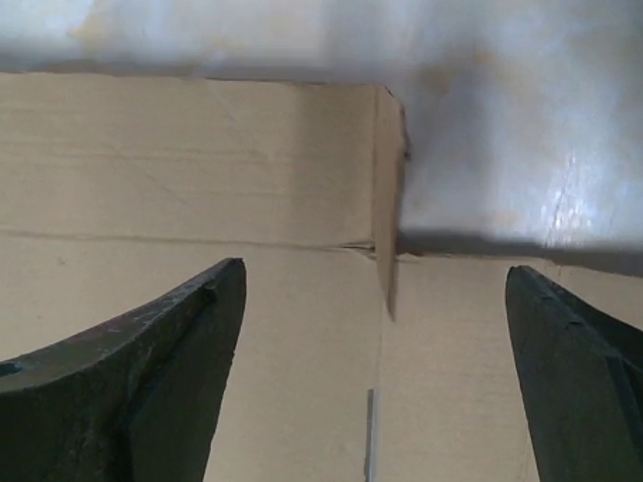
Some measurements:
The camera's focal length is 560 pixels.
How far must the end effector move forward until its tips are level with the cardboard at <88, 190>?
6.6 centimeters
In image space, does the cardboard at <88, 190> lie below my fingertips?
no
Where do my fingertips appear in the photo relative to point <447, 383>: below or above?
above
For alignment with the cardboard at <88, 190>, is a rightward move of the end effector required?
no
